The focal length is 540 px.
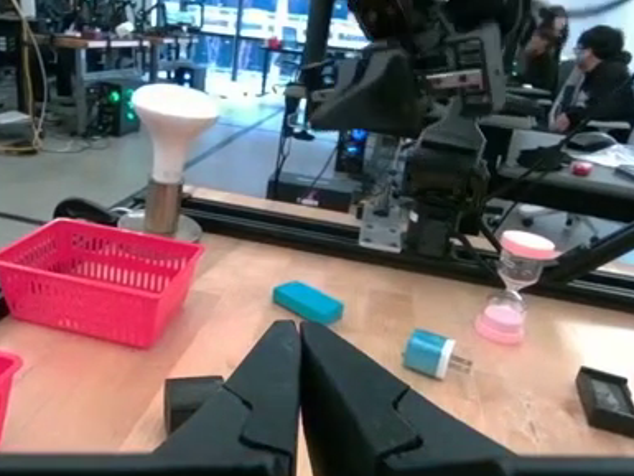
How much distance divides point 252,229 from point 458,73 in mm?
345

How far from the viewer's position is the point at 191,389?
0.328 meters

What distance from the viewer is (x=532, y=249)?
491 millimetres

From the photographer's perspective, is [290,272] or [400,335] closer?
[400,335]

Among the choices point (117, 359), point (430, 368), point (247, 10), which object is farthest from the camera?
point (247, 10)

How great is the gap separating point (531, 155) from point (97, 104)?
389.5 centimetres

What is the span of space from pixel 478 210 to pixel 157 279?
1.239 ft

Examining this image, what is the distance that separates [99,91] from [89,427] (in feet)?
14.208

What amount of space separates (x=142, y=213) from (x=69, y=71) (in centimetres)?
397.6

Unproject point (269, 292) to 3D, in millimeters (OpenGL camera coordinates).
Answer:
(-50, -55, -541)

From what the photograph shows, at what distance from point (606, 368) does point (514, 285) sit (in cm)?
10.6

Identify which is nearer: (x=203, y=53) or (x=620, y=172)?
(x=620, y=172)

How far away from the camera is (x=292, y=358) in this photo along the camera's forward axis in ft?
0.285

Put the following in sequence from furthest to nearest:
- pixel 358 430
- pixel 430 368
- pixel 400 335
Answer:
pixel 400 335, pixel 430 368, pixel 358 430

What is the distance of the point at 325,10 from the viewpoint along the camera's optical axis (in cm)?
105.9

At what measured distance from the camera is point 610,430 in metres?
0.421

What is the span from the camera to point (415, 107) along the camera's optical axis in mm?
415

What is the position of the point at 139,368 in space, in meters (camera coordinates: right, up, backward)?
(-0.134, -0.098, -0.388)

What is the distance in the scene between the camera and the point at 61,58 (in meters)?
3.893

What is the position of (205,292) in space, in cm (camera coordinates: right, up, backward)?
(-11.1, -5.4, -51.8)

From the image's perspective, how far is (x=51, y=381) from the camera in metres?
0.355

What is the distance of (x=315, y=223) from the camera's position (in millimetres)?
705

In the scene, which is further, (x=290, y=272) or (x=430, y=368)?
(x=290, y=272)
